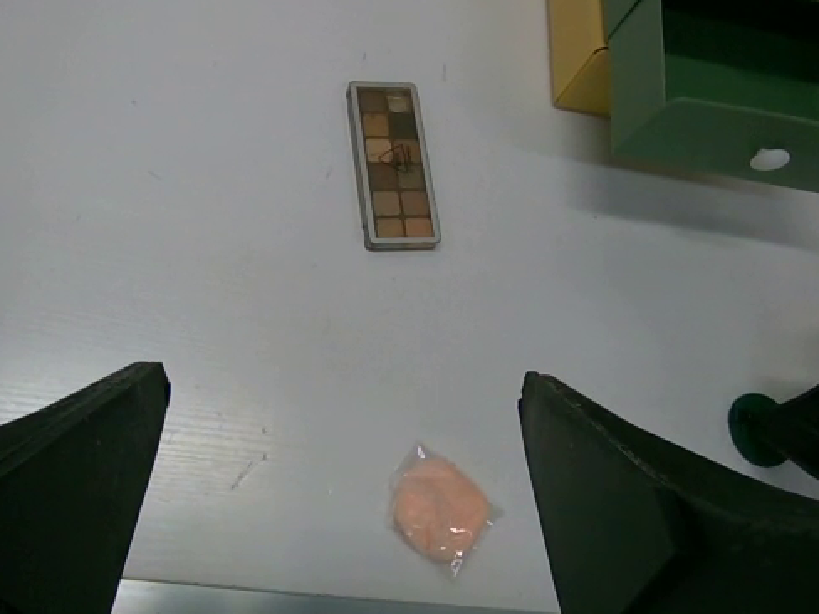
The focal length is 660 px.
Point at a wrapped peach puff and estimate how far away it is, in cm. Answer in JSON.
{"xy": [437, 505], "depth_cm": 39.6}
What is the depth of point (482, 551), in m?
0.406
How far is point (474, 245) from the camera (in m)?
0.469
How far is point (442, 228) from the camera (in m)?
0.468
